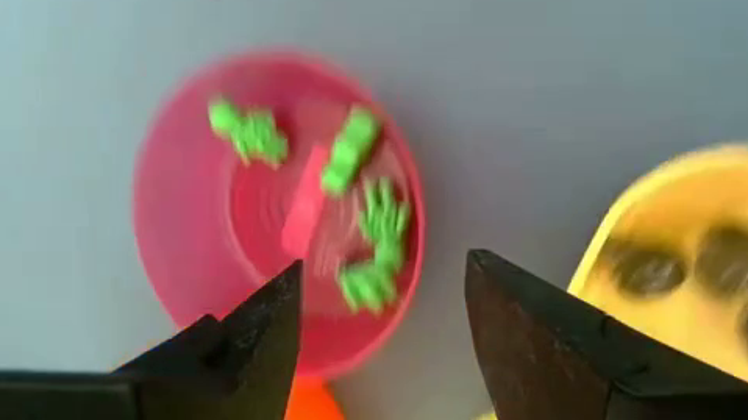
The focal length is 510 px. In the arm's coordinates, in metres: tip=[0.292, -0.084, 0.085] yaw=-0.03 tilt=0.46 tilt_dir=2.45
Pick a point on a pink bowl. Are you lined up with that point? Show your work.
Pink bowl: pixel (213, 203)
Going straight down, the gripper lands at: (442, 220)
Gap right in the image ≈ -0.102 m
Gap up in the image ≈ 0.004 m
Image right, in the arm's axes = (cos(yaw), sin(yaw)) = (cos(-0.03), sin(-0.03)) = (1.000, -0.030)
Image up, in the arm's axes = (-sin(yaw), cos(yaw)) = (0.030, 1.000)
Move = gap right × image right + gap up × image up = -0.102 × (1.000, -0.030) + 0.004 × (0.030, 1.000) = (-0.102, 0.007) m
Target = tip + move = (0.292, -0.084) + (-0.102, 0.007) = (0.190, -0.077) m
Length of the move = √((-0.102)² + 0.007²) = 0.102 m
Lined up (within 0.02 m)? 0.102 ≥ 0.02, so no
